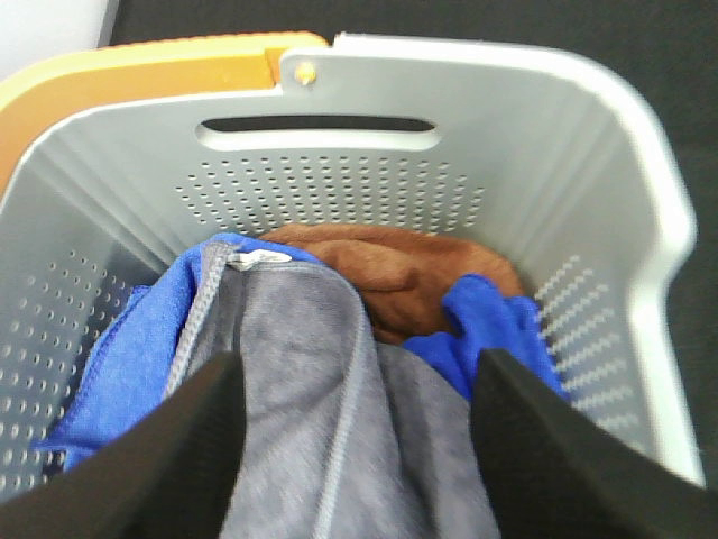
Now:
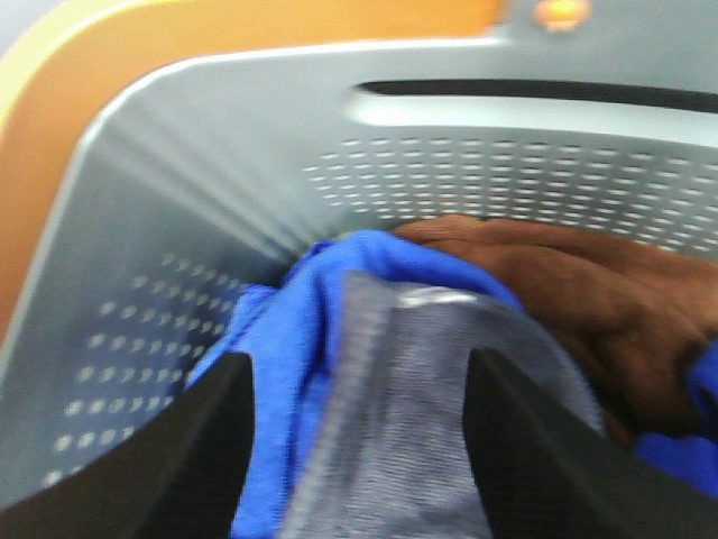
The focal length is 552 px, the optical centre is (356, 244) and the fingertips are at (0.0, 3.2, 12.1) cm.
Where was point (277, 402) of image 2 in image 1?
[158, 347]
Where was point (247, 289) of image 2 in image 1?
[133, 290]
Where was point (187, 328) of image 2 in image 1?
[88, 312]
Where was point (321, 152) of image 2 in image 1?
[185, 174]
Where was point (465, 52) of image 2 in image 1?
[262, 99]
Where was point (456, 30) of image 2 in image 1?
[255, 86]
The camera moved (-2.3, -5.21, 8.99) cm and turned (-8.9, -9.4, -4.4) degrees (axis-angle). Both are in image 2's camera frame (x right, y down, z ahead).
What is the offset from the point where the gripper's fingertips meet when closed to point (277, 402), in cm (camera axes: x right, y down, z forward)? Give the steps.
Same point in image 1: (158, 347)
Lens distortion: small
Corrected for the turn = (158, 347) rotated by (8.9, 9.4, 4.4) degrees = (254, 246)
Disparity in y = 246 − 402 = -156 px
Pixels from centre = 246 − 244 = 2 px
Depth = (focal length × move down − pixels from centre × move ahead) / disparity = (552 × (-5.21) − 2 × 8.99) / (-156) = (-2875.92 − 17.98) / (-156) = -2893.9 / (-156) = 18.6 cm
Right of the camera = (x − centre x) × depth / focal length = (277 − 356) × 18.6 / 552 = -2.7 cm
Down from the camera = (y − centre y) × depth / focal length = (402 − 244) × 18.6 / 552 = 5.3 cm
Offset = (right, down, depth) − fingertips = (-2.7, 5.3, 18.6) − (0.0, 3.2, 12.1) = (-2.7, 2.1, 6.5) cm
Between the fingers? no
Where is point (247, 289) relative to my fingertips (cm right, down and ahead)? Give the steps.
Same point in image 1: (133, 290)
Lens distortion: small
Corrected for the turn = (133, 290) rotated by (8.9, 9.4, 4.4) degrees = (233, 191)
Disparity in y = 191 − 289 = -98 px
Pixels from centre = 191 − 244 = -53 px
Depth = (focal length × move down − pixels from centre × move ahead) / disparity = (552 × (-5.21) − (-53) × 8.99) / (-98) = (-2875.92 − (-476.47)) / (-98) = -2399.45 / (-98) = 24.5 cm
Right of the camera = (x − centre x) × depth / focal length = (247 − 356) × 24.5 / 552 = -4.8 cm
Down from the camera = (y − centre y) × depth / focal length = (289 − 244) × 24.5 / 552 = 2.0 cm
Offset = (right, down, depth) − fingertips = (-4.8, 2.0, 24.5) − (0.0, 3.2, 12.1) = (-4.8, -1.2, 12.4) cm
Between the fingers? no
